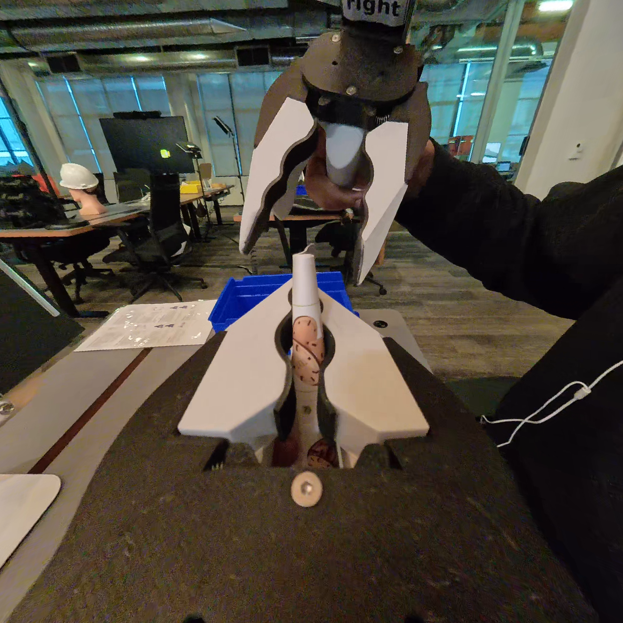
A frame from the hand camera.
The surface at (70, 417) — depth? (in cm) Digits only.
42.1
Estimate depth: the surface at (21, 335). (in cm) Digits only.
30.9
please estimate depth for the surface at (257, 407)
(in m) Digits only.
0.070
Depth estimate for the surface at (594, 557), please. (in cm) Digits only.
20.2
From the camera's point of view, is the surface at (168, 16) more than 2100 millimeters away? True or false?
true
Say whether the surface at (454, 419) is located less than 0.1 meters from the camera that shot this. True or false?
true
